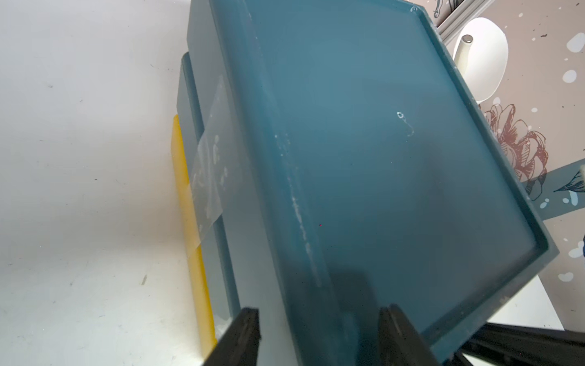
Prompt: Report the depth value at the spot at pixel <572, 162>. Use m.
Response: About 0.515 m from the camera.

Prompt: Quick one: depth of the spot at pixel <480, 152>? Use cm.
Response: Maybe 17.7 cm.

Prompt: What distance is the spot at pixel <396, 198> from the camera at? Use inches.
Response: About 5.1 in from the camera.

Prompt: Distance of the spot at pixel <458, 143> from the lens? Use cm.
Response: Looks like 17.0 cm.

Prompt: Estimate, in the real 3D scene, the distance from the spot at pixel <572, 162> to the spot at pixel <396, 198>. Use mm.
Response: Straight line: 662 mm.

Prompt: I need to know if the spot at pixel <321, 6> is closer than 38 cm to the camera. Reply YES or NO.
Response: YES

